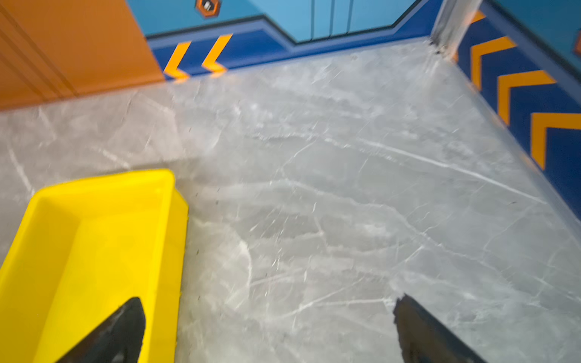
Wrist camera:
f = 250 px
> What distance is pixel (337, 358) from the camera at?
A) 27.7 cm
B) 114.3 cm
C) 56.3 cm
A
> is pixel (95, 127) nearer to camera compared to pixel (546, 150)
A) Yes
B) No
B
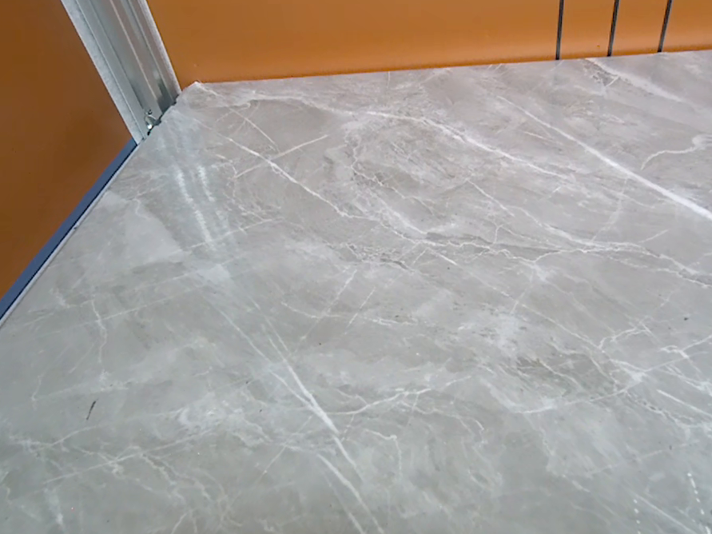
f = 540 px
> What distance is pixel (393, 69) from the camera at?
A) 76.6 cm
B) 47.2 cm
B
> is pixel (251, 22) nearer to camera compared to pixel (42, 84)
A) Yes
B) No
B
